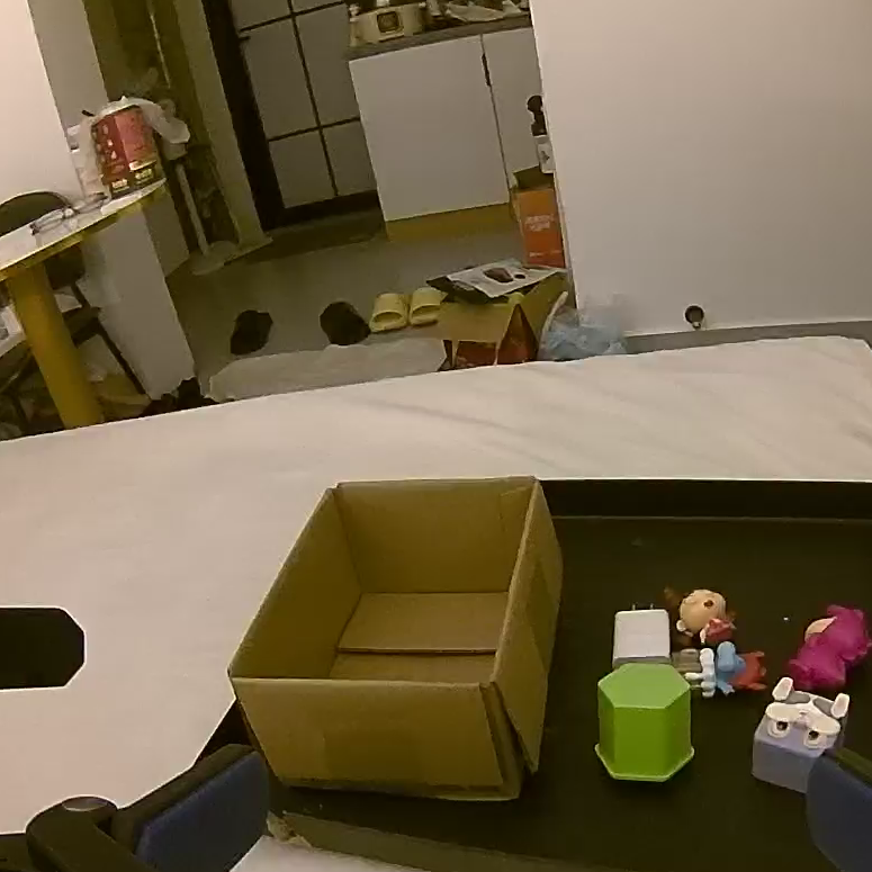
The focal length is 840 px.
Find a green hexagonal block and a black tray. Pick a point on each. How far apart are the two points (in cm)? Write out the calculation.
Green hexagonal block: at (646, 700), depth ≈ 43.9 cm
Black tray: at (715, 837), depth ≈ 42.5 cm
Difference across the image ≈ 8.4 cm
Depth difference = 43.9 − 42.5 = 1.4 cm
Total distance = √(difference across the image² + depth difference²) = √(8.4² + 1.4²) = 8.5 cm
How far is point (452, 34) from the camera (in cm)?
240.7
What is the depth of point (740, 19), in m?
1.369
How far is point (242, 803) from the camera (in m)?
0.111
